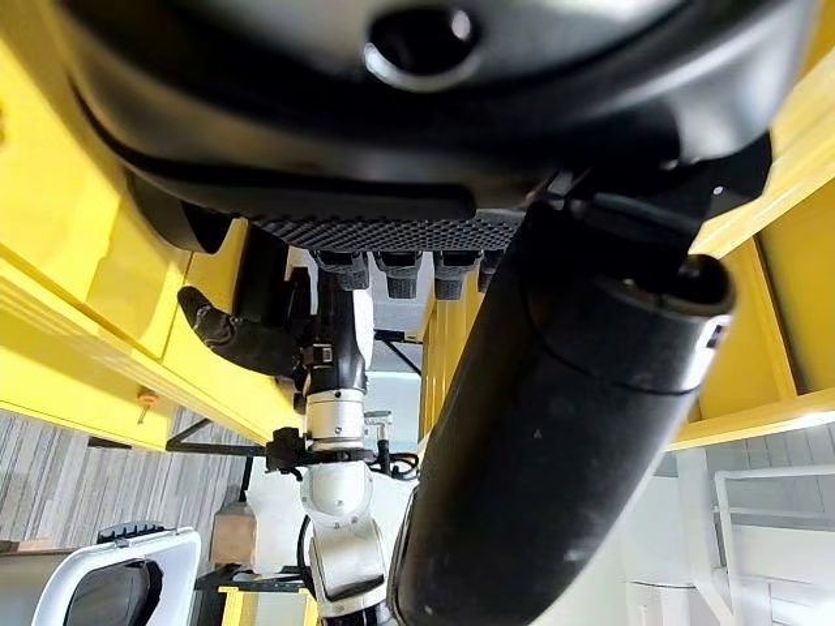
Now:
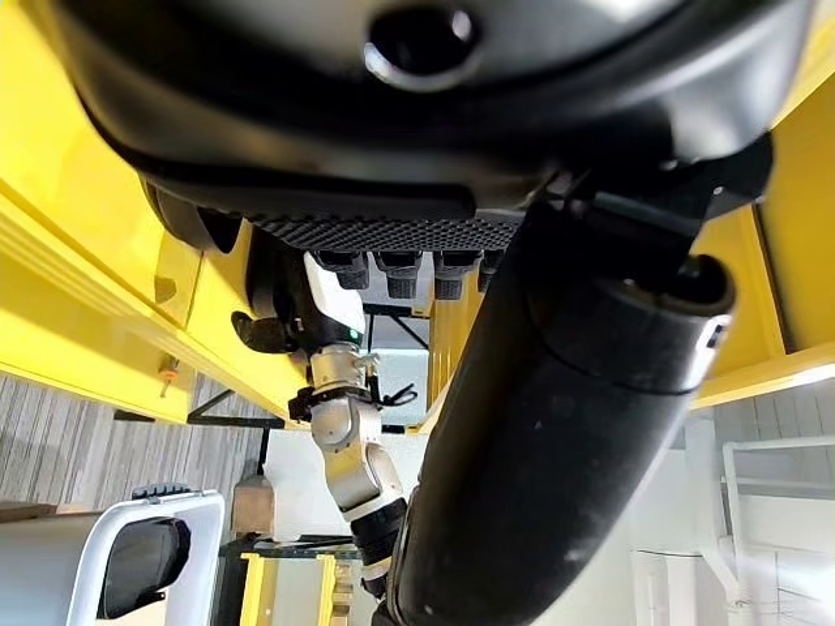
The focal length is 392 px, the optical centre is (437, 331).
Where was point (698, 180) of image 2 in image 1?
on the gripper
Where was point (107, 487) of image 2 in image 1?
[78, 517]
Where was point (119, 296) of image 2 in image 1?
[87, 330]
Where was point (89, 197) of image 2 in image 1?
[57, 224]
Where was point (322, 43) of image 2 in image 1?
on the gripper
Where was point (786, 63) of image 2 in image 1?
on the gripper
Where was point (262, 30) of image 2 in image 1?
on the gripper
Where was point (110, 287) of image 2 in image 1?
[77, 321]
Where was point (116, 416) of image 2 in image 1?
[91, 442]
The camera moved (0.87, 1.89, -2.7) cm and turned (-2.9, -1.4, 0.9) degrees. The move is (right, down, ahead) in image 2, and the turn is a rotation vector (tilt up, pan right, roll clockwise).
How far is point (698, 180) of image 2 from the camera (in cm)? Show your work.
Match in image 1: it moves with the camera, so can't triangulate
Estimated depth ≈ 5.2 cm
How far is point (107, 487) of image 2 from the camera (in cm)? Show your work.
Match in image 1: (78, 517)
Lens distortion: small
Without the rotation = (78, 517) rotated by (2.9, 1.4, -0.9) degrees = (106, 495)
Disparity in y = 495 - 487 = 8 px, too small to triangulate
Estimated depth ≈ 116.4 cm
